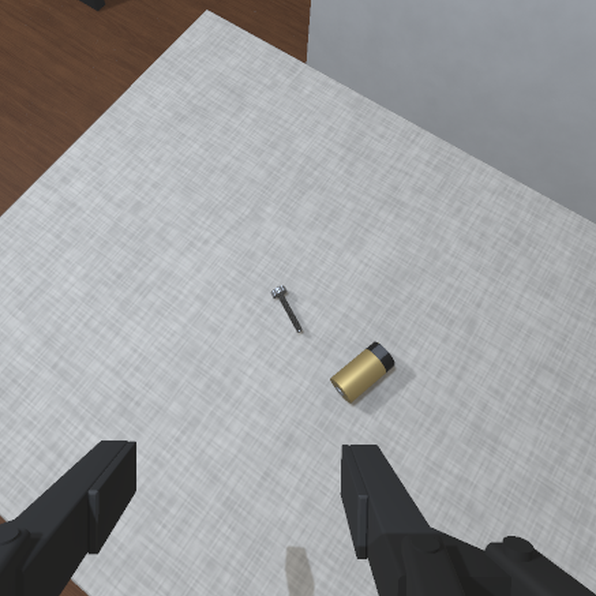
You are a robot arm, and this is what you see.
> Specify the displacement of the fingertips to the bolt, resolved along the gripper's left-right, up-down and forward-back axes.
right 1.5cm, up 1.5cm, forward 30.2cm
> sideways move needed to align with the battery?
right 7.9cm
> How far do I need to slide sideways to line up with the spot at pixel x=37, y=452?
left 18.8cm
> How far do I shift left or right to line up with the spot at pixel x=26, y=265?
left 22.6cm
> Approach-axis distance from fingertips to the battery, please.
~26.3cm
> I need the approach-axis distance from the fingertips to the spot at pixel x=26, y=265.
~32.3cm
